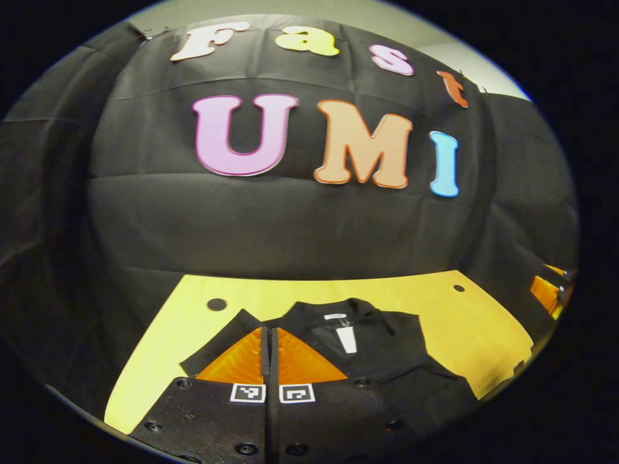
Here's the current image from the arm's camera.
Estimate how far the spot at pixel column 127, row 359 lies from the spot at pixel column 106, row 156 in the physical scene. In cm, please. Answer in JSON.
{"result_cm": 92.0}
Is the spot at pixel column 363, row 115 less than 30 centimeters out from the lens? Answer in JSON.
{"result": false}
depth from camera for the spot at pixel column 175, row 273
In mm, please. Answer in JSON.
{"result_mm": 560}
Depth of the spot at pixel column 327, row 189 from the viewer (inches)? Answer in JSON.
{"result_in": 23.2}
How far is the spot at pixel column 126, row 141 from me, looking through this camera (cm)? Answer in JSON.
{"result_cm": 40.9}
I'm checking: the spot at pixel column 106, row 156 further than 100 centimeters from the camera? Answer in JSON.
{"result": false}
